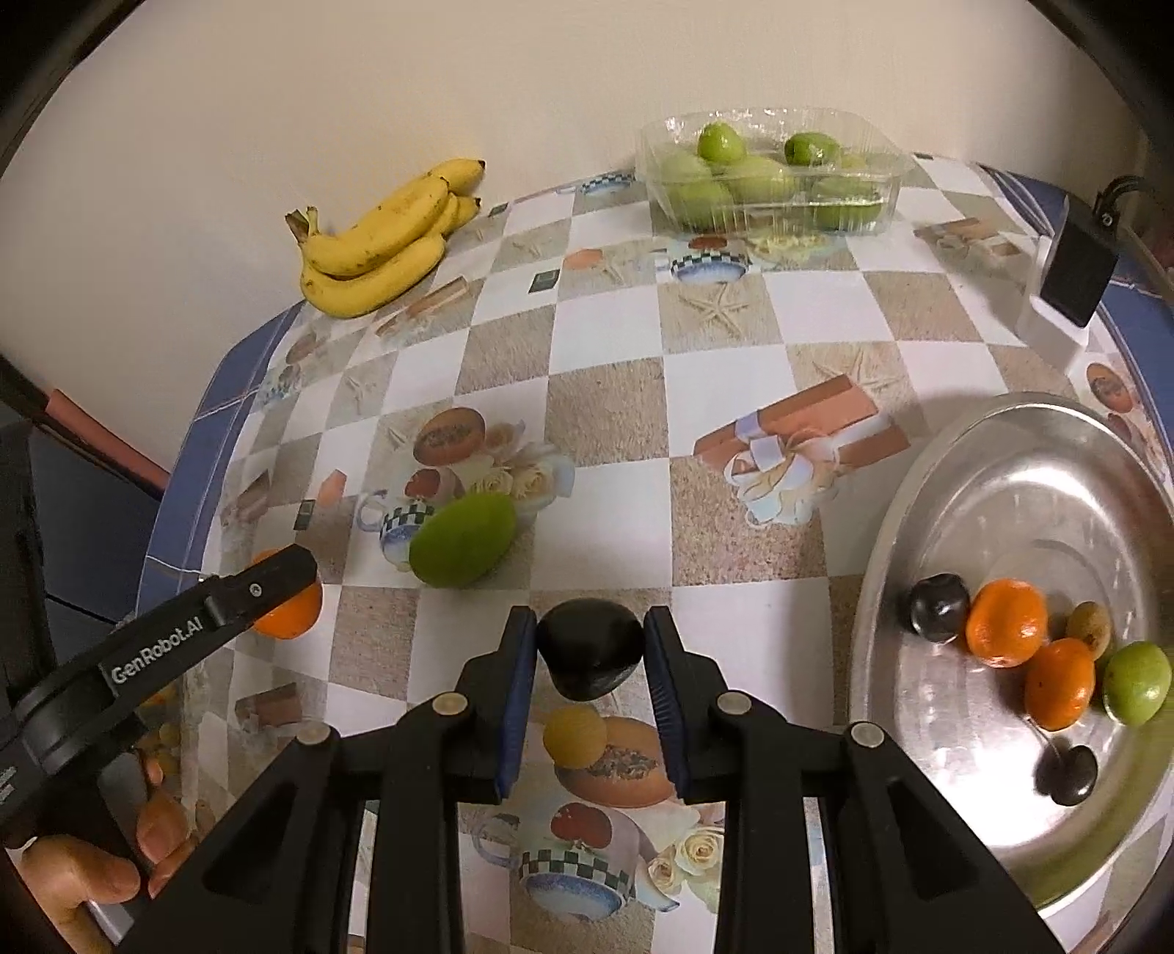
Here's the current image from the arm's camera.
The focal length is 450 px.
Q1. In a mirrored, selfie-style preview of this shot, which way from the mandarin near (290, 613) is the small yellow fruit near (574, 736): right or left?
A1. left

Q2. Is the mandarin near (290, 613) farther from the left or right edge of the photo?
A2. right

Q3. Comparing closeness to the camera, which of these claims is accurate: the green fruit near (464, 541) is nearer or the dark plum is nearer?
A3. the dark plum is nearer

